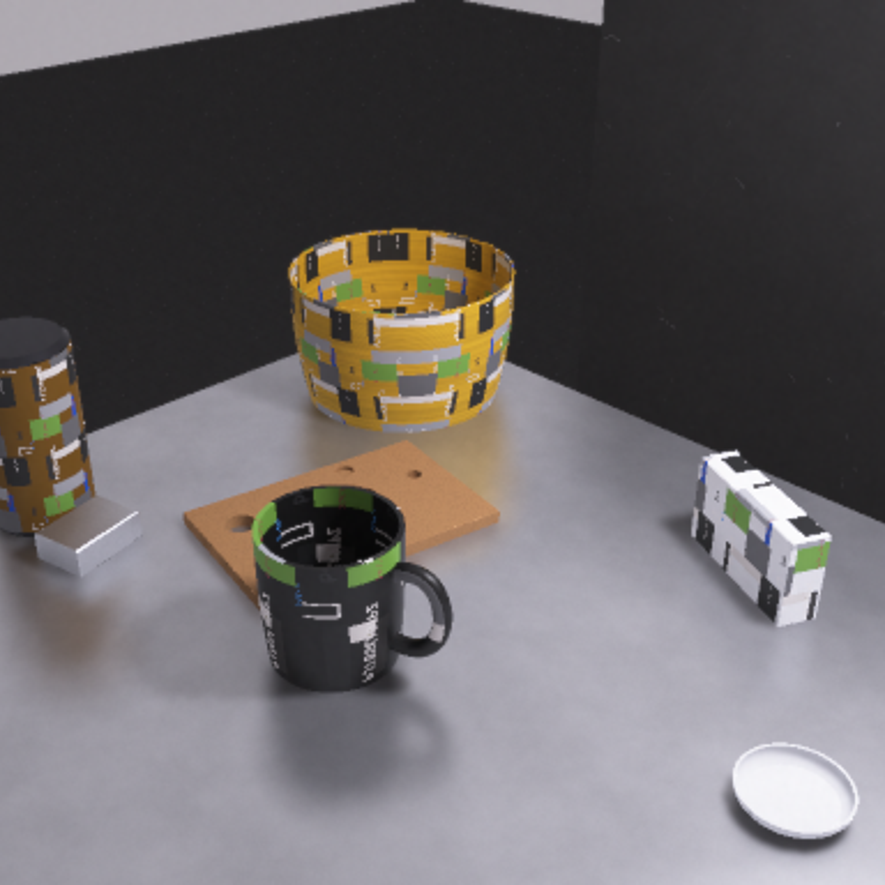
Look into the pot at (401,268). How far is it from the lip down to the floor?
9.0 cm
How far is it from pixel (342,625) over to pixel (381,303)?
42.0 cm
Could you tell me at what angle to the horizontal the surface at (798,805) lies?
0 degrees
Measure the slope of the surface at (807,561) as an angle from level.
90 degrees
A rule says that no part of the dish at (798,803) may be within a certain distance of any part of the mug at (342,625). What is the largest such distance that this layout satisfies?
14.8 cm
